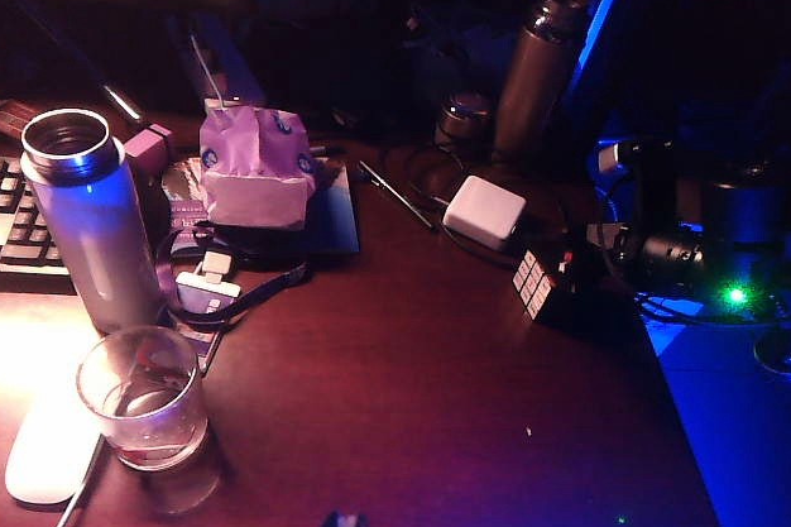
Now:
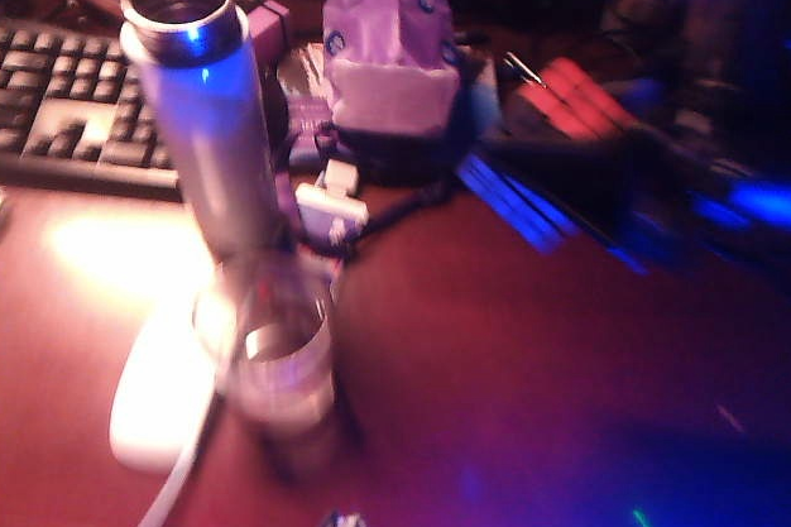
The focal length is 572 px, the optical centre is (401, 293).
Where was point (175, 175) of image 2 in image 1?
[66, 270]
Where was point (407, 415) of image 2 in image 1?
[272, 454]
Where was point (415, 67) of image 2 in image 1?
[272, 177]
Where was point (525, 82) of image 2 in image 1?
[373, 184]
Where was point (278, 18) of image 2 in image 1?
[162, 138]
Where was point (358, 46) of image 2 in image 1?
[226, 160]
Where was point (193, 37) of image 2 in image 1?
[78, 163]
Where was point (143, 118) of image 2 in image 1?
[38, 224]
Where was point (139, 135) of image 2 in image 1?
[35, 239]
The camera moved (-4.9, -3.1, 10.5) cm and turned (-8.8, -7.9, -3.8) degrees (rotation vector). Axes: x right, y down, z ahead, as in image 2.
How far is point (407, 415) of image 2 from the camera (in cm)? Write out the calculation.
In image 1: (272, 454)
Lens distortion: small
Without the rotation = (272, 454) rotated by (8.8, 7.9, 3.8) degrees = (349, 354)
Shift in y = 354 - 415 = -61 px
Pixels from centre = 354 - 293 = 61 px
Depth = (focal length * move down - pixels from centre * move ahead) / shift = (572 * (-3.1) - 61 * 10.5) / (-61) = (-1773.2 - 640.5) / (-61) = -2413.7 / (-61) = 39.6 cm
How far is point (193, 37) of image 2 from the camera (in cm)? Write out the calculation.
In image 1: (78, 163)
Lens distortion: small
Without the rotation = (78, 163) rotated by (8.8, 7.9, 3.8) degrees = (174, 60)
Shift in y = 60 - 37 = 23 px
Pixels from centre = 60 - 293 = -233 px
Depth = (focal length * move down - pixels from centre * move ahead) / shift = (572 * (-3.1) - (-233) * 10.5) / 23 = (-1773.2 - (-2446.5)) / 23 = 673.3 / 23 = 29.3 cm
